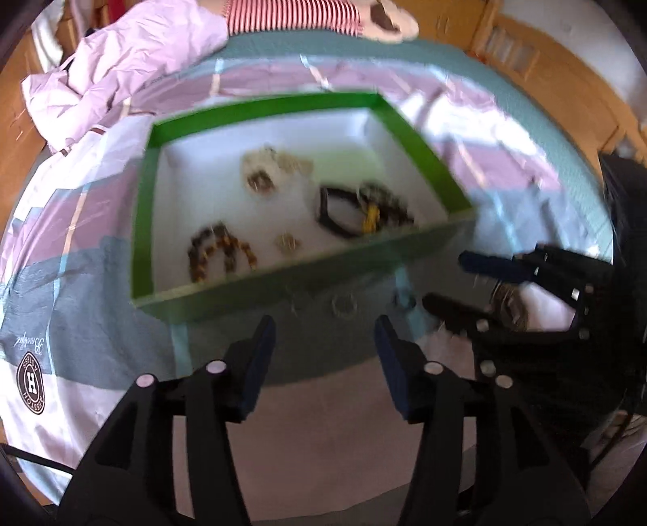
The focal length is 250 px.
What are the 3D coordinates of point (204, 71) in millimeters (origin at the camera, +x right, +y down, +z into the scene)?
(-257, -401, 379)

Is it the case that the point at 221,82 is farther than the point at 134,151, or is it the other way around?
the point at 221,82

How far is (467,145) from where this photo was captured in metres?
0.350

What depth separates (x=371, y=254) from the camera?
0.577ft

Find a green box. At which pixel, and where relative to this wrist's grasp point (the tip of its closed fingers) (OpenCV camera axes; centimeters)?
(282,283), offset (-2.7, -1.7, 3.5)

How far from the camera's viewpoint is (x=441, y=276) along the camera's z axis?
231mm

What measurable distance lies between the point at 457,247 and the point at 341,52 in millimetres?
609

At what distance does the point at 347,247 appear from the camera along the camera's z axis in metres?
0.151

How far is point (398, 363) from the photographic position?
8.1 centimetres

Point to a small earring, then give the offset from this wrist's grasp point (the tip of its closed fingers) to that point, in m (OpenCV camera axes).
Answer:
(288, 241), offset (-0.030, -0.048, 0.083)

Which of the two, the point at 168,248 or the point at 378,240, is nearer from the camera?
the point at 378,240

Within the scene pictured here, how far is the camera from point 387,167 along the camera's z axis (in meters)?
0.290

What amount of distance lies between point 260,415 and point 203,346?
7.2 centimetres

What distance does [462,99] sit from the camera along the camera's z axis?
0.456 meters

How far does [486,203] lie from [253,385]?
0.351 metres

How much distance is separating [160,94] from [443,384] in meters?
0.577

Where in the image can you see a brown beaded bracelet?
(218,251)

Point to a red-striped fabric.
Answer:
[291,15]

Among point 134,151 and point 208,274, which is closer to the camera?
point 208,274

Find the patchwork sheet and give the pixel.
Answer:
(81,251)

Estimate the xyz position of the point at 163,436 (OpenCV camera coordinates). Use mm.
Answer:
(-49, 55, 50)

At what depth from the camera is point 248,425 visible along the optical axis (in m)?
0.154
